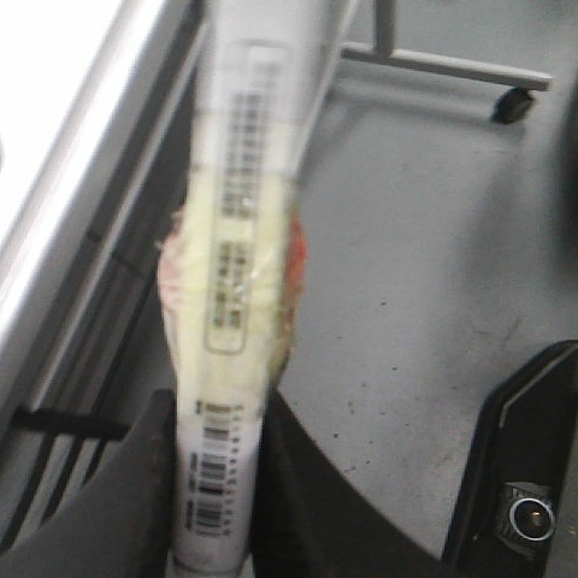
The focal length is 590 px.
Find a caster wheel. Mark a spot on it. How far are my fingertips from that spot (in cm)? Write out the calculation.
Where the fingertips would meet: pixel (215, 433), depth ≈ 11.6 cm
Caster wheel: pixel (512, 107), depth ≈ 107.0 cm
Forward = object depth − fingertip depth = 107.0 − 11.6 = 95.4 cm
Right of the fingertips ≈ 52.7 cm
Down from the fingertips ≈ -31.4 cm
Total distance = √(forward² + right² + down²) = √(95.4² + 52.7² + (-31.4)²) = 113.4 cm
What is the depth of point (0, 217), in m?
0.25
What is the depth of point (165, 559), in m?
0.09
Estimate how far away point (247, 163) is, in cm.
8.7
